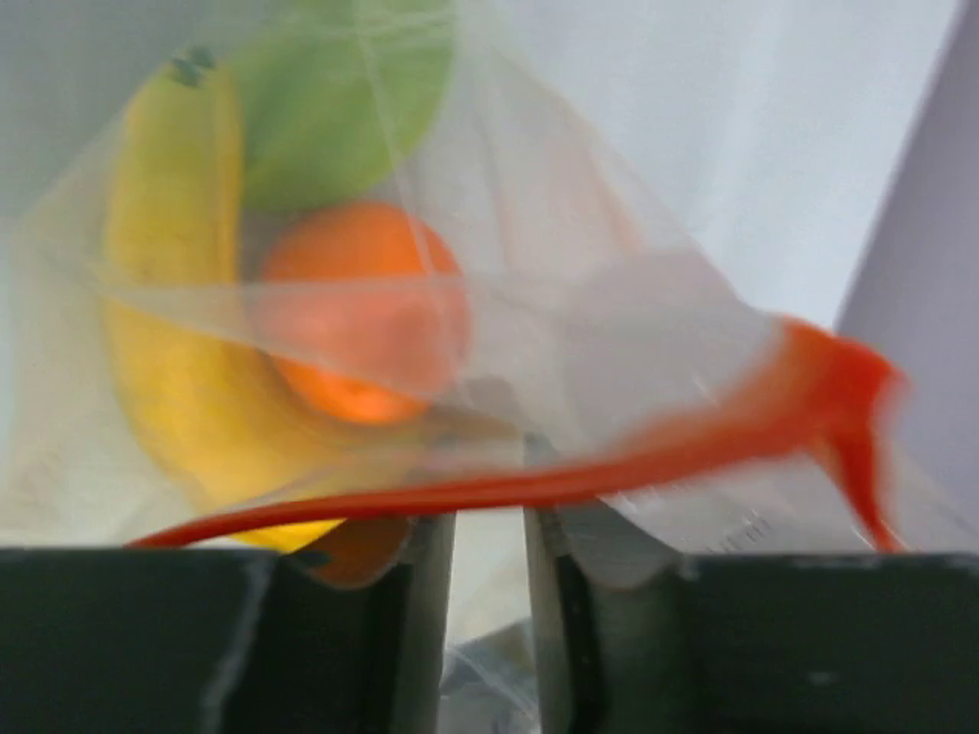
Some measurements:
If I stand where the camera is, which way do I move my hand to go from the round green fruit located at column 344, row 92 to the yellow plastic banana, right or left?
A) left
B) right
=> A
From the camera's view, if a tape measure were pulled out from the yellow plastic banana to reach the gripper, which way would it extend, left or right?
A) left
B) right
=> B
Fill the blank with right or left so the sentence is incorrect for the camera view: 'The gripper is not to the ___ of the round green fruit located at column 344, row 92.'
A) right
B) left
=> A
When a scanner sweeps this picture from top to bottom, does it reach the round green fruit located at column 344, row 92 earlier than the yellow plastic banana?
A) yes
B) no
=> A
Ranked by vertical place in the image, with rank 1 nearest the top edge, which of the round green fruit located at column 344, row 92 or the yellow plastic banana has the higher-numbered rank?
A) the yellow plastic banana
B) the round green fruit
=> A
